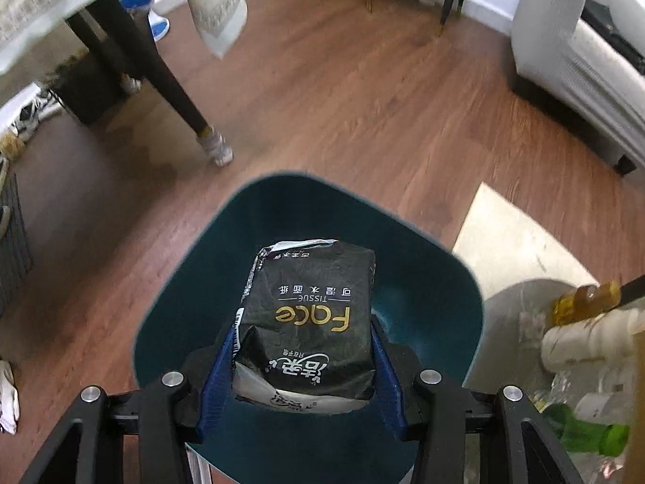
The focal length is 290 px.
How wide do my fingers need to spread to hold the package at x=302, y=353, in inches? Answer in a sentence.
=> The breadth of the package at x=302, y=353 is about 2.1in.
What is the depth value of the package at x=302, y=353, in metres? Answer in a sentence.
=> The camera is separated from the package at x=302, y=353 by 0.101m.
